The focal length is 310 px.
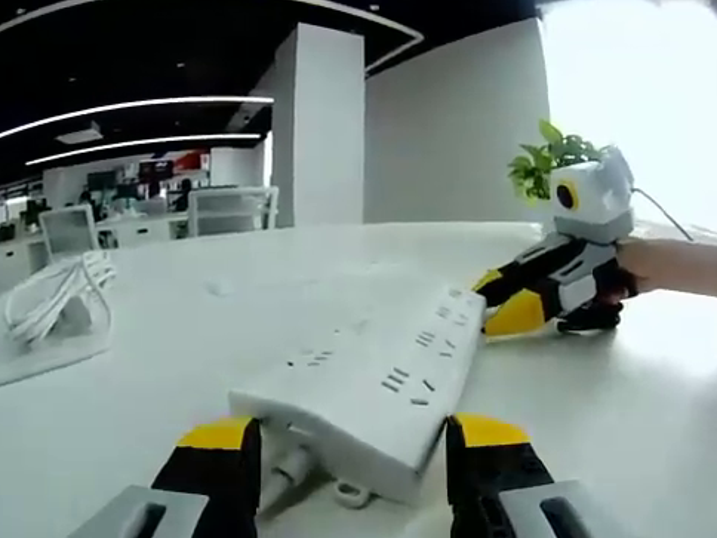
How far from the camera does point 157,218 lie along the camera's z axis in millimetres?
1980

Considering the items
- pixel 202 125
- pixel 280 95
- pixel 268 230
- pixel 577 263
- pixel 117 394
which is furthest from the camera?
pixel 202 125

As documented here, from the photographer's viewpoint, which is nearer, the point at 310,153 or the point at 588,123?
the point at 588,123

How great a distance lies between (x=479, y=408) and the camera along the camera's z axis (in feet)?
0.499

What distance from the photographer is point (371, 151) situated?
12.269ft

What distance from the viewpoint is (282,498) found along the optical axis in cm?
9.5

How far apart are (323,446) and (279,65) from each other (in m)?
3.355

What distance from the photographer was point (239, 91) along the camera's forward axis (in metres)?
3.844

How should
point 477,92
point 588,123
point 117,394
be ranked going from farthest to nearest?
1. point 477,92
2. point 588,123
3. point 117,394

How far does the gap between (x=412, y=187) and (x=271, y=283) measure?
10.052 feet

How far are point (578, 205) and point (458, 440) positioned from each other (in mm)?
237

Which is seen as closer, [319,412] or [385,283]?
[319,412]

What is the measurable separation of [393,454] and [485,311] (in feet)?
0.597

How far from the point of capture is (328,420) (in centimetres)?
10.0

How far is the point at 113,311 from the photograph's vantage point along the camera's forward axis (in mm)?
261

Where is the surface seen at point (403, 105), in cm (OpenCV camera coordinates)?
(51.3, -180.6, 312.8)

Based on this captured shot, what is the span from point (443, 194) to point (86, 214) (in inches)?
115.29

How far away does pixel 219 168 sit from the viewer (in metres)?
5.190

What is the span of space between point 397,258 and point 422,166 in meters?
2.783

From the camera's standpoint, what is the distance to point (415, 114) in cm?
300.1

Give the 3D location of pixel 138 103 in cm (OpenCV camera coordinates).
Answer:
(-315.6, -245.2, 325.1)

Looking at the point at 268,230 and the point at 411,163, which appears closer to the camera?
the point at 268,230

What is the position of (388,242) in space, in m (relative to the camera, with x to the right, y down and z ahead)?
(0.069, -0.060, 0.709)
